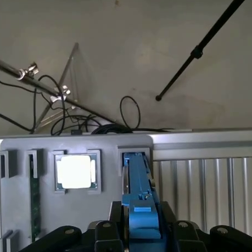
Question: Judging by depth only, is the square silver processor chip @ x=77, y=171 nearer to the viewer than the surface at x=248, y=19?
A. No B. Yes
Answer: B.

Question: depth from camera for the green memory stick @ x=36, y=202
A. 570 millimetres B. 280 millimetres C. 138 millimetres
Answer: B.

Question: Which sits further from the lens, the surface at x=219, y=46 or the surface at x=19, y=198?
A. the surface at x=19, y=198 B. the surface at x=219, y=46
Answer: B.

